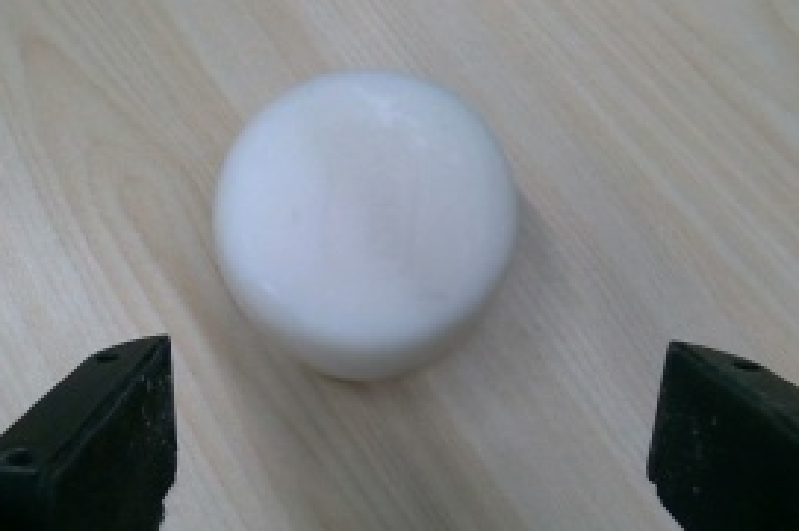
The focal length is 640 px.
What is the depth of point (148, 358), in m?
0.087
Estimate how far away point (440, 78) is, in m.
0.175
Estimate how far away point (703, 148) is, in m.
0.171
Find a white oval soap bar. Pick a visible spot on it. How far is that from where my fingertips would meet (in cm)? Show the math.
Where the fingertips would meet: at (400, 361), depth ~ 11.2 cm
White oval soap bar: at (367, 193), depth ~ 13.0 cm
Ahead = object depth - fingertip depth = 13.0 - 11.2 = 1.8 cm
Right of the fingertips ~ -0.5 cm
Down from the fingertips ~ -3.3 cm
Distance = sqrt(ahead**2 + right**2 + down**2) = sqrt(1.8**2 + (-0.5)**2 + (-3.3)**2) = 3.8 cm
